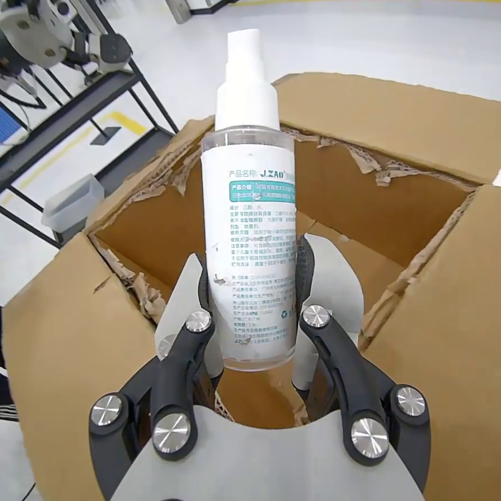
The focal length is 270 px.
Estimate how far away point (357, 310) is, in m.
0.090
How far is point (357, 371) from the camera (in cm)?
6.7
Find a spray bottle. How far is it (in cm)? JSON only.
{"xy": [251, 214], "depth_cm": 9.7}
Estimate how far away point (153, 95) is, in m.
1.180
